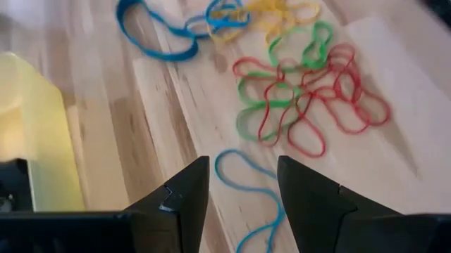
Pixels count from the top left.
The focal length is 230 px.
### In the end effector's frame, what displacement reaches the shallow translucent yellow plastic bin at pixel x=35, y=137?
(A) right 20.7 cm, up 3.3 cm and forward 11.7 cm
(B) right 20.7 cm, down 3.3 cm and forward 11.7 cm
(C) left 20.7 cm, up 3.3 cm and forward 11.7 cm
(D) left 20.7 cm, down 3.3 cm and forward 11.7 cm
(D)

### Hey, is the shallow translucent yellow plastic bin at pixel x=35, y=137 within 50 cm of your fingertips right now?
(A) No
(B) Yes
(B)

